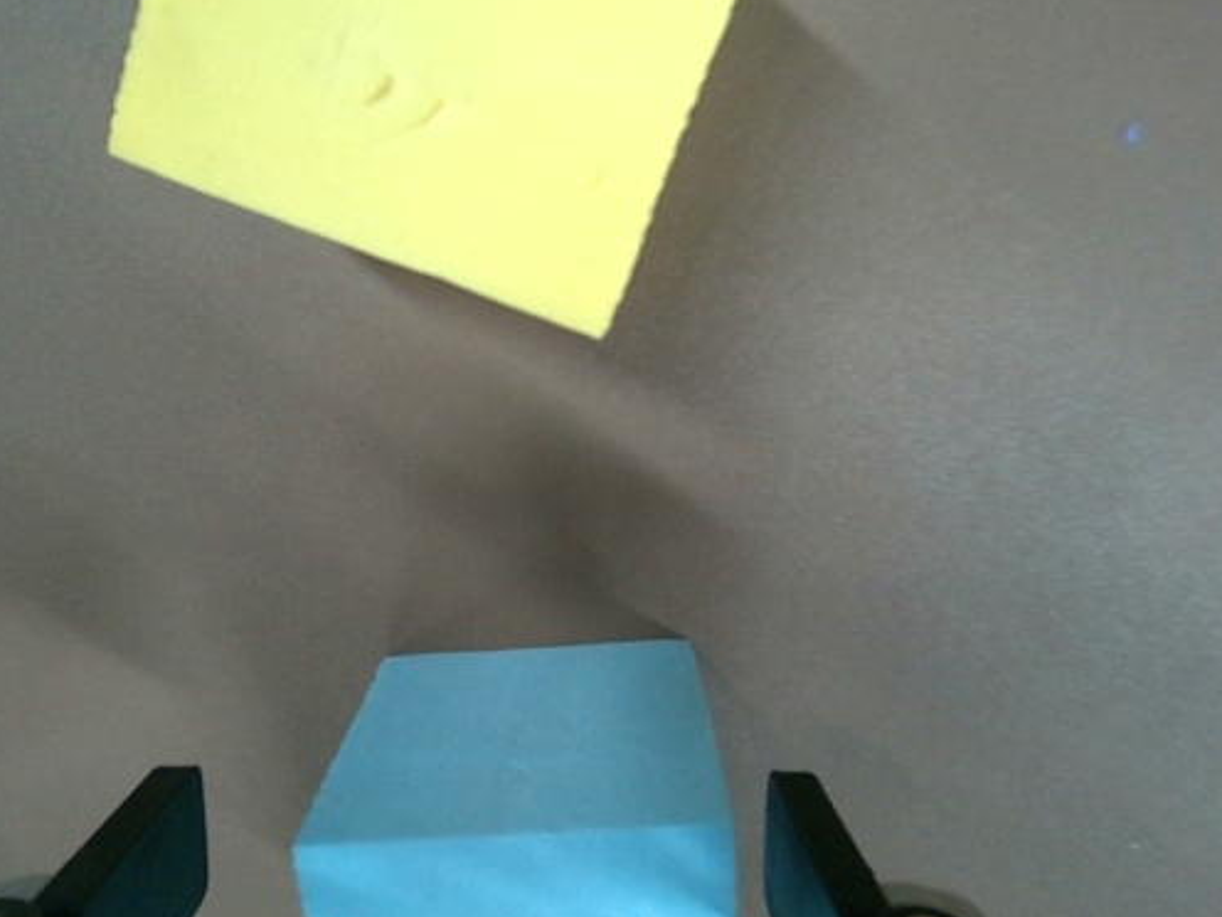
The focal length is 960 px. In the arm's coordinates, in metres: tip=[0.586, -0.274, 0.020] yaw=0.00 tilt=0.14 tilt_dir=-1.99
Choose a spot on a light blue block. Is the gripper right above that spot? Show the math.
Light blue block: at (518, 836)
Where the gripper would land: (485, 825)
Offset right in the image ≈ 0.009 m
Offset up in the image ≈ 0.019 m
Image right, in the arm's axes = (cos(yaw), sin(yaw)) = (cos(0.00), sin(0.00)) = (1.000, 0.000)
Image up, in the arm's axes = (-sin(yaw), cos(yaw)) = (0.000, 1.000)
Move = offset right × image right + offset up × image up = 0.009 × (1.000, 0.000) + 0.019 × (0.000, 1.000) = (0.009, 0.019) m
Target = tip + move = (0.586, -0.274) + (0.009, 0.019) = (0.595, -0.255) m
Length of the move = √(0.009² + 0.019²) = 0.021 m
Lined up (within 0.02 m)? 0.021 ≥ 0.02, so no
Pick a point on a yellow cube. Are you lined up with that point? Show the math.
Yellow cube: at (434, 65)
Where the gripper would land: (485, 825)
Offset right in the image ≈ 0.003 m
Offset up in the image ≈ 0.116 m
Image right, in the arm's axes = (cos(yaw), sin(yaw)) = (cos(0.00), sin(0.00)) = (1.000, 0.000)
Image up, in the arm's axes = (-sin(yaw), cos(yaw)) = (0.000, 1.000)
Move = offset right × image right + offset up × image up = 0.003 × (1.000, 0.000) + 0.116 × (0.000, 1.000) = (0.003, 0.116) m
Target = tip + move = (0.586, -0.274) + (0.003, 0.116) = (0.589, -0.158) m
Length of the move = √(0.003² + 0.116²) = 0.116 m
Lined up (within 0.02 m)? 0.116 ≥ 0.02, so no
